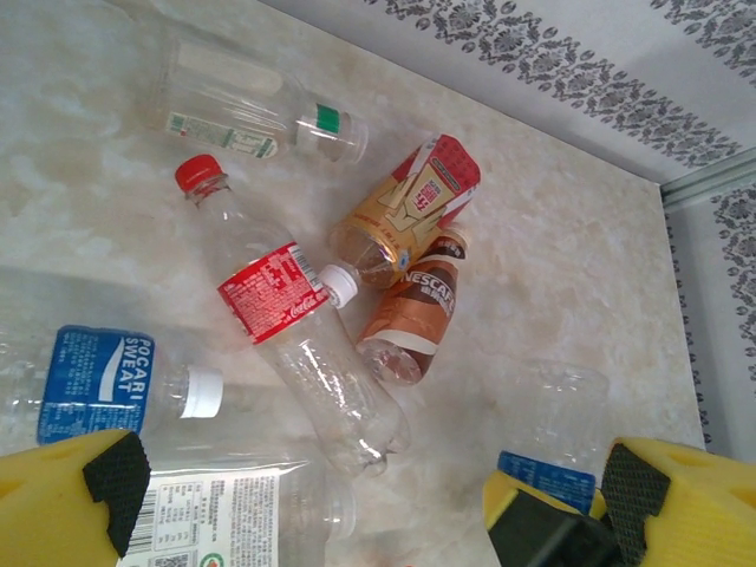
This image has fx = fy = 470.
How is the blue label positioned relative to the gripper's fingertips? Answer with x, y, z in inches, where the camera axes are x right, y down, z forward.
(4.8, 3.9, 8.9)
